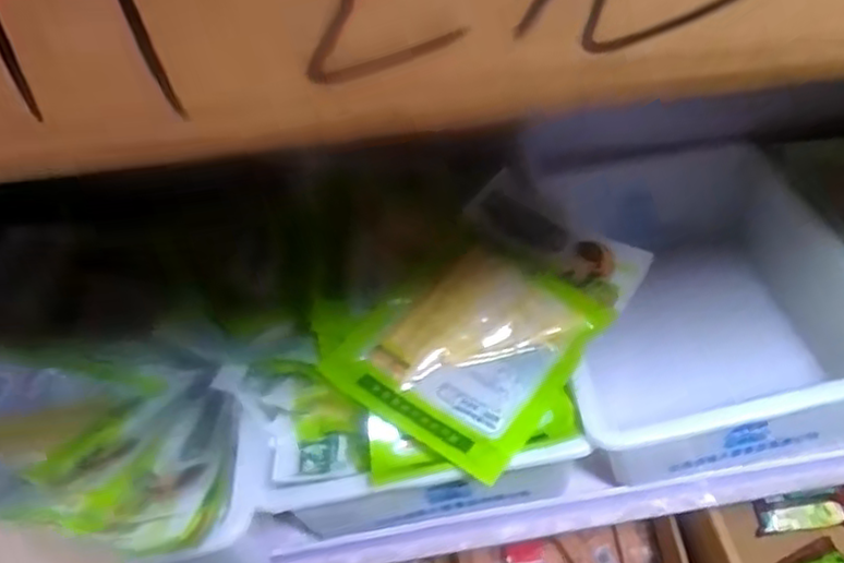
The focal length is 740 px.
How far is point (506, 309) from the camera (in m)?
0.600
